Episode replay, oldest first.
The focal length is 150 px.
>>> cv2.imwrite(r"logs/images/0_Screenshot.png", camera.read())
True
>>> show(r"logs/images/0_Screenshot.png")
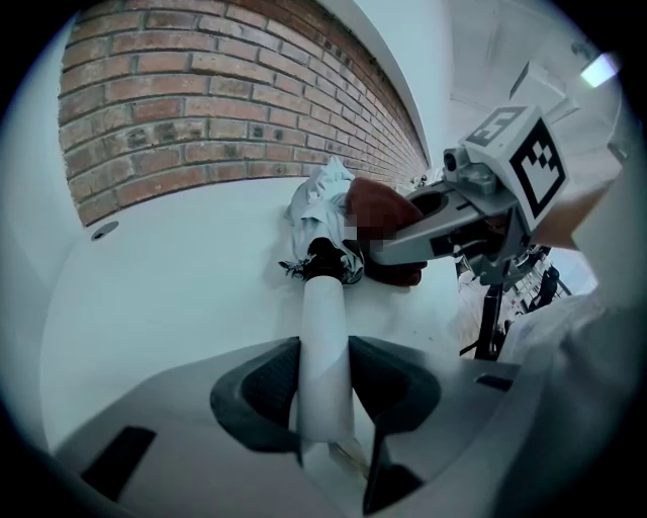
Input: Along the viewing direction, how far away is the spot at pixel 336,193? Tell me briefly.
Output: Roughly 170 millimetres from the viewpoint.
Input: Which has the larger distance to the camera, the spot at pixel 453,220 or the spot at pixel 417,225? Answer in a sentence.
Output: The spot at pixel 417,225 is the more distant one.
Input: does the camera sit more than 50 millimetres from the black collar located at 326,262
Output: yes
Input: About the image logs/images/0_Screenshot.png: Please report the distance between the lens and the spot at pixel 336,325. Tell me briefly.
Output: 99 millimetres from the camera.
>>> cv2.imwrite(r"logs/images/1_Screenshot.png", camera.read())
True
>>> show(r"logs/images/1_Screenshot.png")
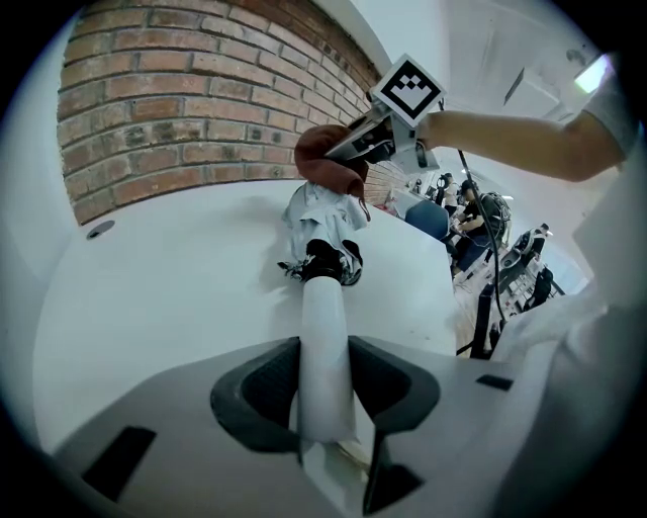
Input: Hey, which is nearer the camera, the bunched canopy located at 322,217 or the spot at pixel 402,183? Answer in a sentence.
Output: It looks like the bunched canopy located at 322,217 is nearer.
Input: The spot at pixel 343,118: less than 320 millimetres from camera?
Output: no
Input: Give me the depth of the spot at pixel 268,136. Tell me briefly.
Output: Depth: 407 millimetres.
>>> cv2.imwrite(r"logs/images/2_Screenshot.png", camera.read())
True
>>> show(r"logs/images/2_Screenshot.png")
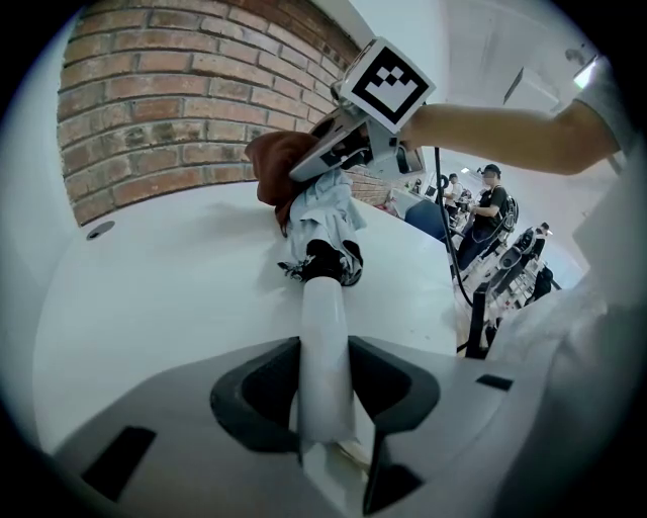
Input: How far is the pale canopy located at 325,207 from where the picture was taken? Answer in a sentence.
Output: I'd estimate 159 millimetres.
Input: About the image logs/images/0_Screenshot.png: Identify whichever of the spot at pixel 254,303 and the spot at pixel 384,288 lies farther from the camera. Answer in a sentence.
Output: The more distant is the spot at pixel 384,288.
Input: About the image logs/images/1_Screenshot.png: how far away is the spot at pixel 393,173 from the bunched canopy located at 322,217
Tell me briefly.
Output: Around 1946 millimetres, point to point.
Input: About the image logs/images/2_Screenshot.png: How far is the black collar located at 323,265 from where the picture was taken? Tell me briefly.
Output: Maybe 130 millimetres.
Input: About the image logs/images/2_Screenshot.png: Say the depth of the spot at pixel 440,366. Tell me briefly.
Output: Close to 116 millimetres.
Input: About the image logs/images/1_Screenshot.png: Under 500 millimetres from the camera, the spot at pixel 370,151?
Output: yes
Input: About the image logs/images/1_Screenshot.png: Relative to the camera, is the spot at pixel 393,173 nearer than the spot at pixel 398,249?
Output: no
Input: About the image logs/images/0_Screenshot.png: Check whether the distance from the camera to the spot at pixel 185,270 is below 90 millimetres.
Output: no
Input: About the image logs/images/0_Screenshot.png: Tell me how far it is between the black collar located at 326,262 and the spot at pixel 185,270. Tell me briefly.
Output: About 161 millimetres apart.
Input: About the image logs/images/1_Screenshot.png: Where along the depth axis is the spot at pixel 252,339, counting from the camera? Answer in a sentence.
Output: It's roughly 109 millimetres from the lens.
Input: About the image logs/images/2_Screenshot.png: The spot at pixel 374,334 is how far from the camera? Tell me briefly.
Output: Estimated at 138 millimetres.
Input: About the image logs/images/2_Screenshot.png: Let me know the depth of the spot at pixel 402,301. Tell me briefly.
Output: Estimated at 183 millimetres.
